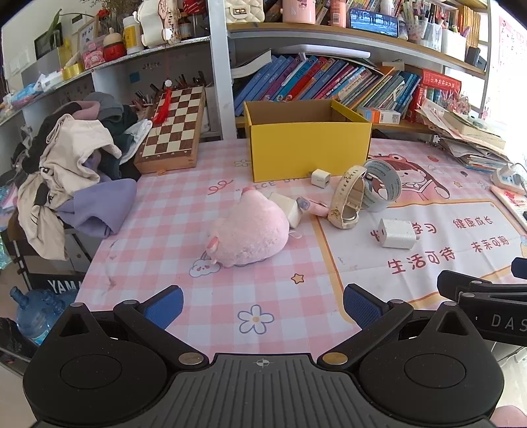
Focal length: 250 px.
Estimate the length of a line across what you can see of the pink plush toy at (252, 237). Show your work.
Physical span ~ 7.6 cm
Endpoints: (227, 215), (273, 255)
Span in pixels = sqrt((273 - 227)**2 + (255 - 215)**2) = 61 px
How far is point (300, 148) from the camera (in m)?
0.435
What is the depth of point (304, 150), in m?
0.439
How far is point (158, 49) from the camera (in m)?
0.501
